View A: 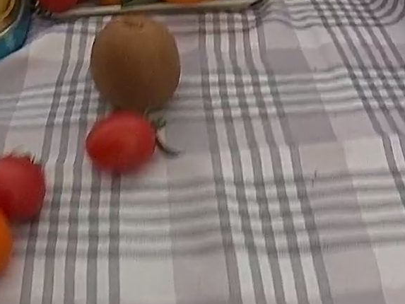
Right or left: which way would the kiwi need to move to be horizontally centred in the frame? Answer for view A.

right

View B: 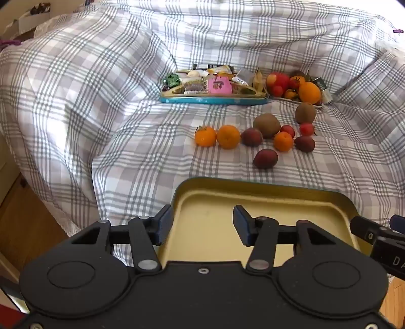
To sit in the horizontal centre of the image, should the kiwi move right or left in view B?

left

